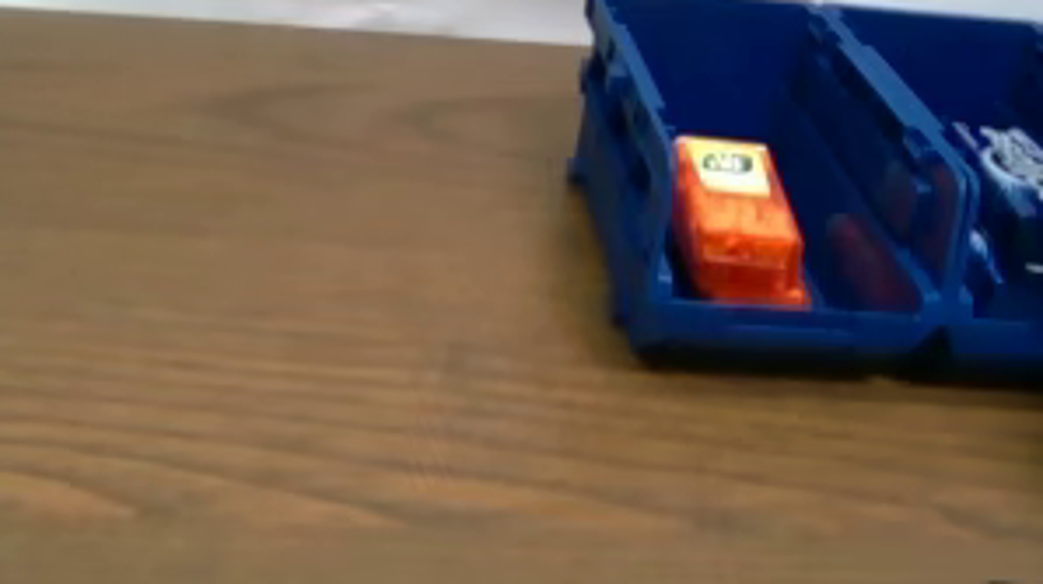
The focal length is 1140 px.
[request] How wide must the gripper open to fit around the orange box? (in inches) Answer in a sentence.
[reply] I'd estimate 1.6in.
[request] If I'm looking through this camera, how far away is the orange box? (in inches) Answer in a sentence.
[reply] I'd estimate 15.6in.
